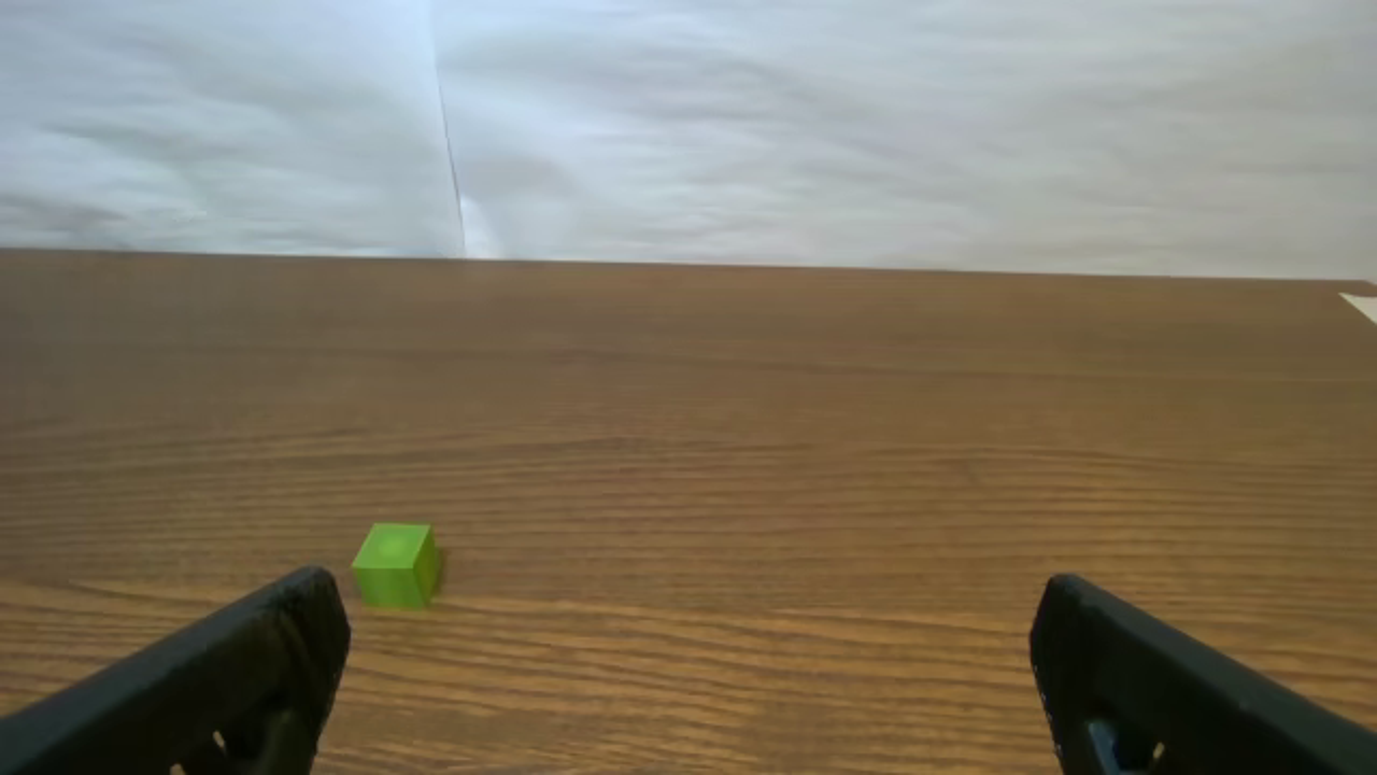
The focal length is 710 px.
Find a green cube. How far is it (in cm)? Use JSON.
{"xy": [399, 558], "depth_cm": 29.7}
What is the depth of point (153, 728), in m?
0.066
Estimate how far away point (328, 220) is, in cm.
63.7
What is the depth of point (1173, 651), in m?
0.074
